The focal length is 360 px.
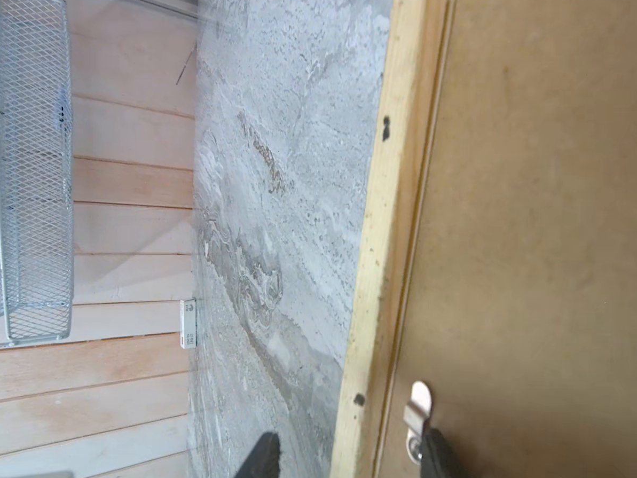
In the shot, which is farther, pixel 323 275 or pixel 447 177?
pixel 323 275

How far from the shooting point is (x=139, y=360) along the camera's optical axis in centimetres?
57.6

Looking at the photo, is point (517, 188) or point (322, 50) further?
point (322, 50)

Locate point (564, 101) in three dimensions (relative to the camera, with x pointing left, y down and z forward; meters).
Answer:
(-0.048, -0.025, 0.066)

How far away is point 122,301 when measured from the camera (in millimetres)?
555

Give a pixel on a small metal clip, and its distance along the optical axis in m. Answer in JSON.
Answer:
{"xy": [416, 409], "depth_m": 0.100}

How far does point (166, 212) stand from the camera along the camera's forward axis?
0.561 meters

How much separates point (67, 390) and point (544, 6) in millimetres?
667

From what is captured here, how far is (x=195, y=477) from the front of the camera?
468mm

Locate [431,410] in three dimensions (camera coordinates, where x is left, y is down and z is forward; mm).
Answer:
(-31, 44, 95)

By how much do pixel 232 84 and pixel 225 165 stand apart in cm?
6.7

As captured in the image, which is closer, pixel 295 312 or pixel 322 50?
pixel 322 50

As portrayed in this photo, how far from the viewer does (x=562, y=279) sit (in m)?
0.066

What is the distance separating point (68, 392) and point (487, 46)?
65.7 cm

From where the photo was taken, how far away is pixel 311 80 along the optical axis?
0.188 meters

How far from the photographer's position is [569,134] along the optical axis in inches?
2.57

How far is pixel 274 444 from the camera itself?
9.0cm

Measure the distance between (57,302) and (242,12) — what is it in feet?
1.392
